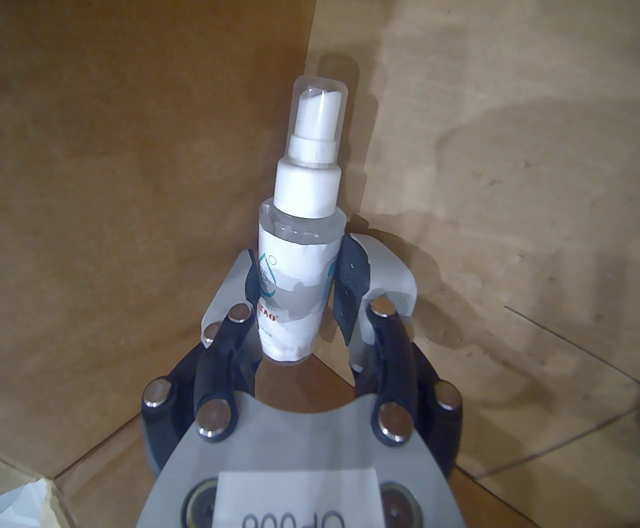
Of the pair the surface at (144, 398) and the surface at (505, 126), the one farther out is the surface at (505, 126).
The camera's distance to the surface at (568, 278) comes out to 8.5cm.
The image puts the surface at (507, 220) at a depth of 9.3cm.
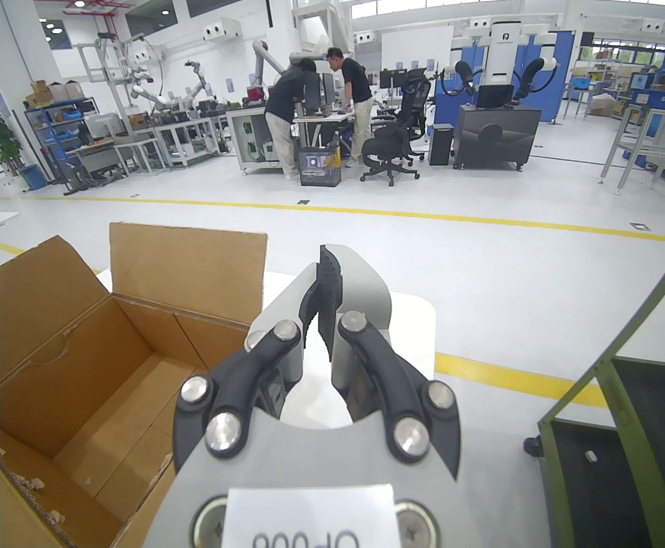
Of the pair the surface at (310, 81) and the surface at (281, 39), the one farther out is the surface at (281, 39).
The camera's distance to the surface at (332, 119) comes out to 269.8cm.
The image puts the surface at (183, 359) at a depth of 44.8cm.
